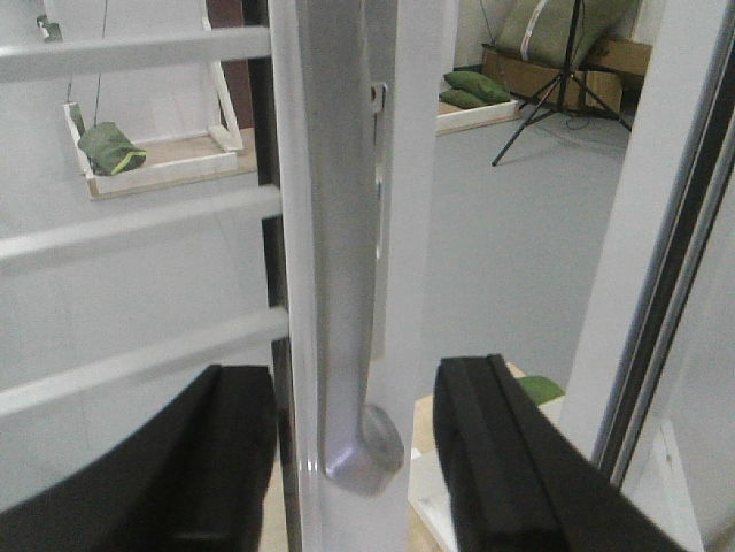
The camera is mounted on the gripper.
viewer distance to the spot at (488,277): 72in
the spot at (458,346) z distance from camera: 62in
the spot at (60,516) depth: 3in
